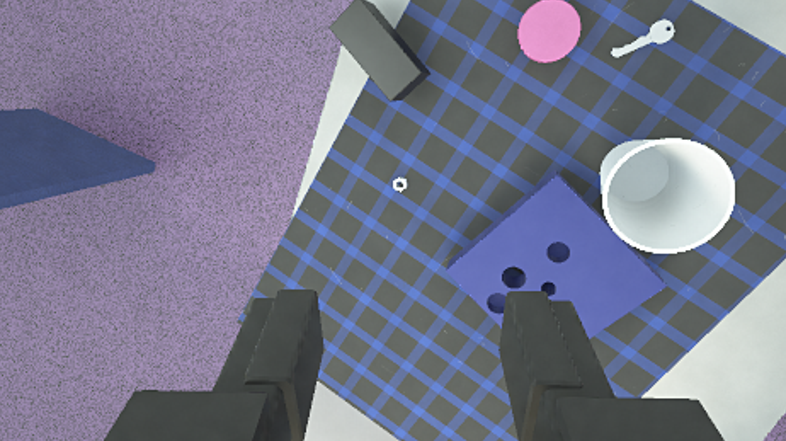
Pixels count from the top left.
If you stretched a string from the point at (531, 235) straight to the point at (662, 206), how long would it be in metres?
0.112 m
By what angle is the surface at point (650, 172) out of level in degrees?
0 deg
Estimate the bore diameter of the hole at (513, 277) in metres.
0.023 m
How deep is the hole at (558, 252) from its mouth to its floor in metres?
0.015 m
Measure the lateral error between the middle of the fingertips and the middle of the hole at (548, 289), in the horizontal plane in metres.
0.149 m
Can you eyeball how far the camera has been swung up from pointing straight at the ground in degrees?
23 deg
